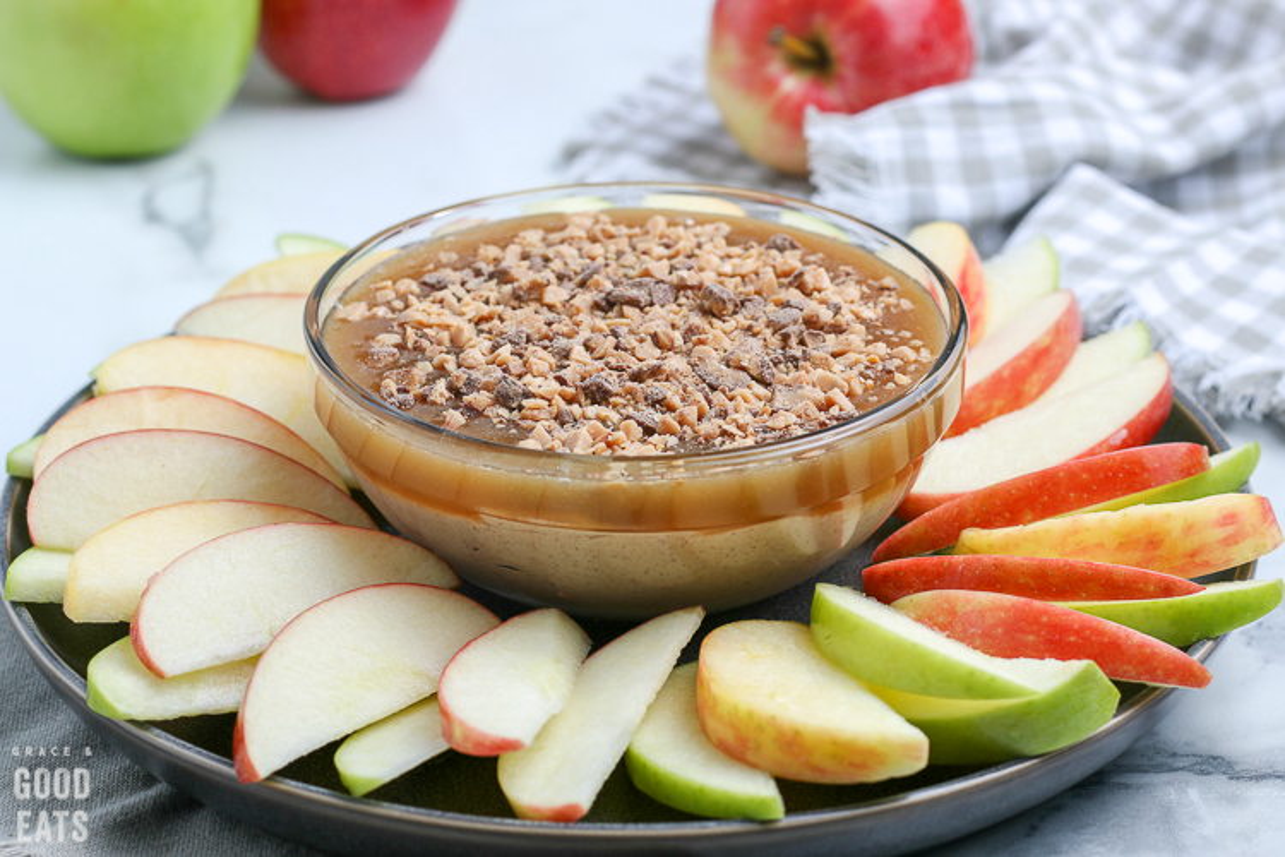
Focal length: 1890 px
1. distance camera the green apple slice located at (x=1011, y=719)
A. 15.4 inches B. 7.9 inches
A.
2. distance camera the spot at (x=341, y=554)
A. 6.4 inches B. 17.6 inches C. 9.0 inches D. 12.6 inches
B.
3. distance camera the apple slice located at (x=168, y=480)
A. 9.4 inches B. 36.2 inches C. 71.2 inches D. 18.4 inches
D.
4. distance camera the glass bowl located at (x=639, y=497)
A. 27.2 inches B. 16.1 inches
B.
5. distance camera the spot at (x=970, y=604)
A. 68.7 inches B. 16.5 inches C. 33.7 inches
B.
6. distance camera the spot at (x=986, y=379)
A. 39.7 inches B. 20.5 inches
B.
